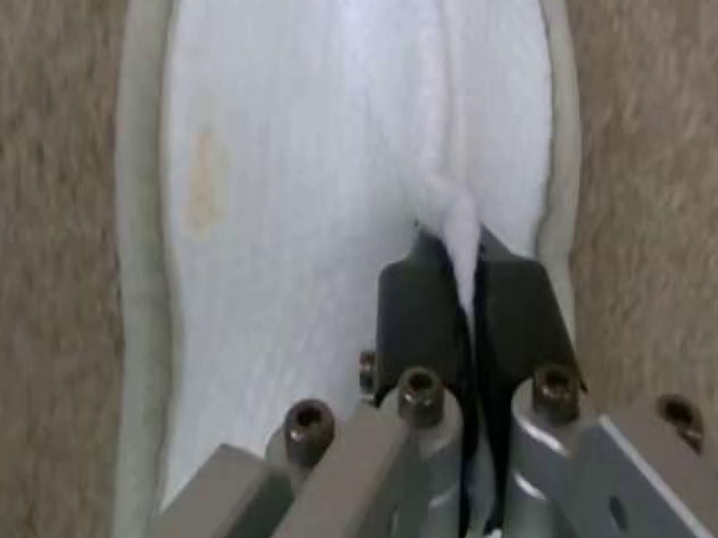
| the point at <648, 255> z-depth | 6 in |
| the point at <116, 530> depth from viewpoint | 6 in |
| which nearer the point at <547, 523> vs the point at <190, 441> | the point at <547, 523> |
